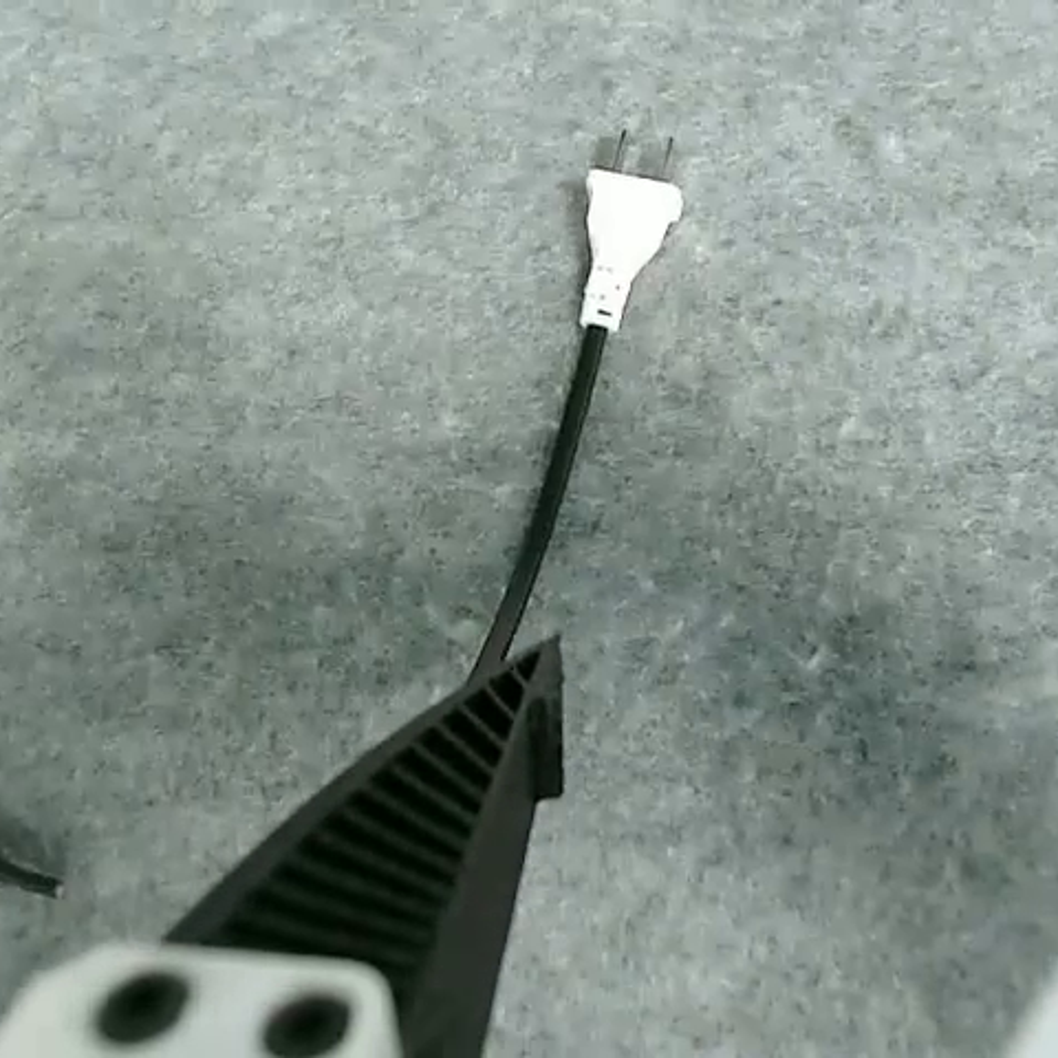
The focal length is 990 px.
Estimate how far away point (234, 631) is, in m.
0.238
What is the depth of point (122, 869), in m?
0.227
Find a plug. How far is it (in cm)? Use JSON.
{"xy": [631, 214], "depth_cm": 24.8}
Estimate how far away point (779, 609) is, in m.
0.225
